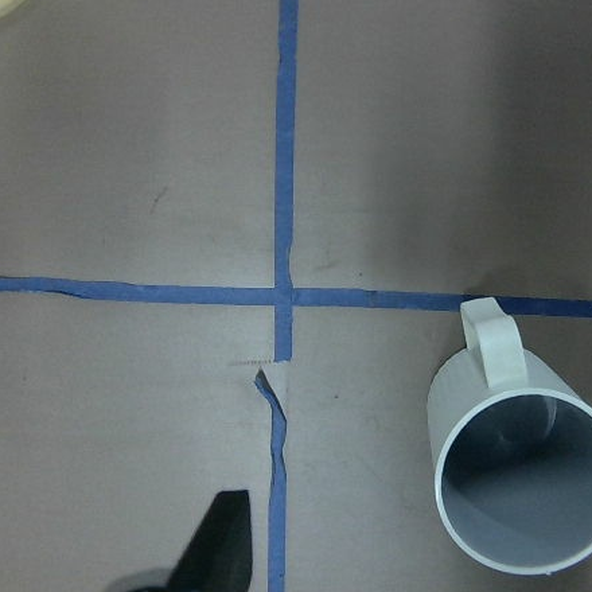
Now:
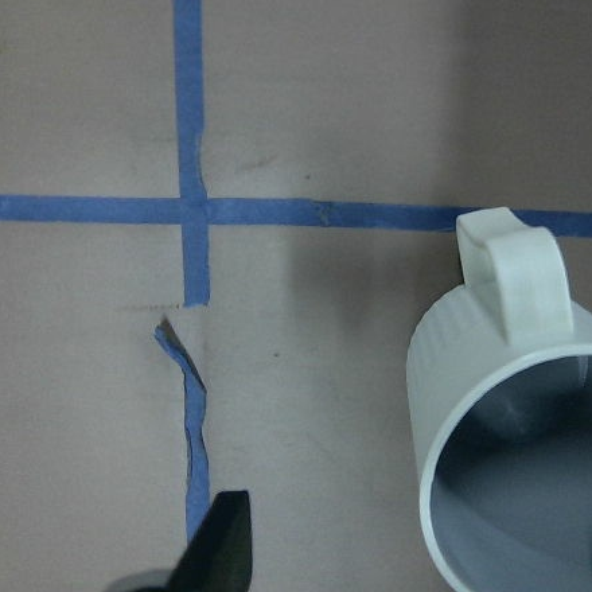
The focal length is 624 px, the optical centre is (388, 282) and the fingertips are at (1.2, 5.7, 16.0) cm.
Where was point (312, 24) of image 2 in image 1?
[366, 176]
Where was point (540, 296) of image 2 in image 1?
[506, 358]
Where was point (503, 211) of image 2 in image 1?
[490, 300]
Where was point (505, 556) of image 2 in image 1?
[493, 534]
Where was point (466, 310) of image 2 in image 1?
[465, 364]
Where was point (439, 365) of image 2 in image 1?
[445, 401]
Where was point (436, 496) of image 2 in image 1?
[446, 490]
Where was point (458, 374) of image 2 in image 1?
[456, 406]
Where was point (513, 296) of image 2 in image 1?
[490, 358]
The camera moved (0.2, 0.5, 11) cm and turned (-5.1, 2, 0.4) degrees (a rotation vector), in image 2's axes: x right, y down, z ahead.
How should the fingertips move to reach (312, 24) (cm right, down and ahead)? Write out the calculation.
Same point in image 1: (366, 176)
Lens distortion: small
Without the rotation = (366, 176) rotated by (5.1, -2, -0.4) degrees = (343, 118)
Parallax in y = 118 − 24 = 94 px
Pixels from centre = 118 − 282 = -164 px
Depth = (focal length × move down − pixels from centre × move ahead) / parallax = (624 × 0.5 − (-164) × 11) / 94 = (312 − (-1804)) / 94 = 2116 / 94 = 22.5 cm
Right of the camera = (x − centre x) × depth / focal length = (312 − 388) × 22.5 / 624 = -2.7 cm
Down from the camera = (y − centre y) × depth / focal length = (24 − 282) × 22.5 / 624 = -9.3 cm
From the fingertips = (right, down, depth) − fingertips = (-2.7, -9.3, 22.5) − (1.2, 5.7, 16.0) = (-3.9, -15.0, 6.5) cm
Between the fingers? no
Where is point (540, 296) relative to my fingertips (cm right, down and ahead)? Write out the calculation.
Same point in image 1: (506, 358)
Lens distortion: small
Without the rotation = (506, 358) rotated by (5.1, -2, -0.4) degrees = (483, 301)
Parallax in x = 483 − 540 = -57 px
Pixels from centre = 483 − 388 = 95 px
Depth = (focal length × move right − pixels from centre × move ahead) / parallax = (624 × 0.2 − 95 × 11) / (-57) = (124.8 − 1045) / (-57) = -920.2 / (-57) = 16.1 cm
Right of the camera = (x − centre x) × depth / focal length = (540 − 388) × 16.1 / 624 = 3.9 cm
Down from the camera = (y − centre y) × depth / focal length = (296 − 282) × 16.1 / 624 = 0.4 cm
From the fingertips = (right, down, depth) − fingertips = (3.9, 0.4, 16.1) − (1.2, 5.7, 16.0) = (2.7, -5.3, 0.1) cm
Between the fingers? no
